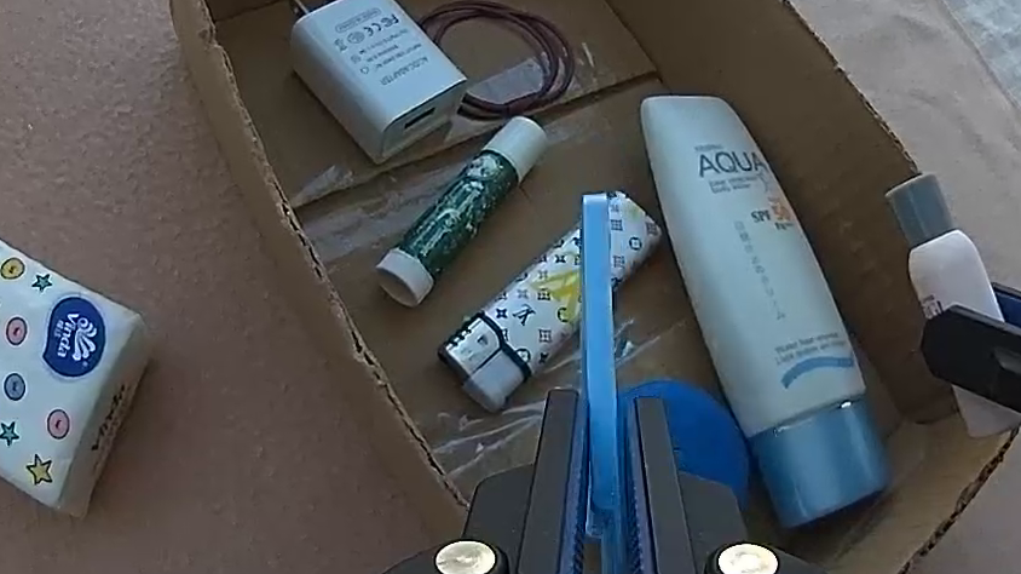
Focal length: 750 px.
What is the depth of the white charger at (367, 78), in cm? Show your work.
True span ≈ 3.7 cm
Opposite edges: (329, 112), (423, 31)
Apparent span = √((423 − 329)² + (112 − 31)²) = 124 px
Distance = focal length × true span / apparent span = 750 × 3.7 / 124 = 22.4 cm
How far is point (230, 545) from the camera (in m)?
0.161
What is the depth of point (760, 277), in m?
0.217
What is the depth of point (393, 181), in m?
0.221
